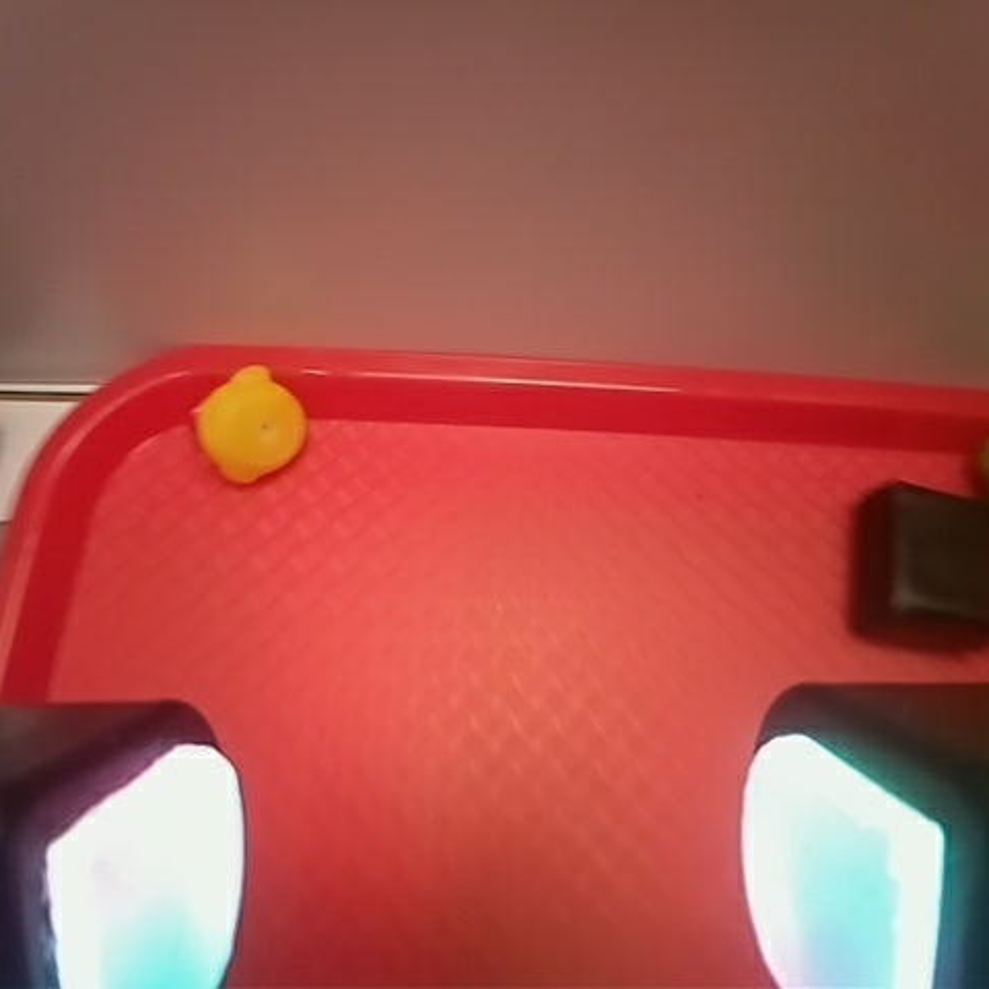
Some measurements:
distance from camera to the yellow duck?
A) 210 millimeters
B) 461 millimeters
A)
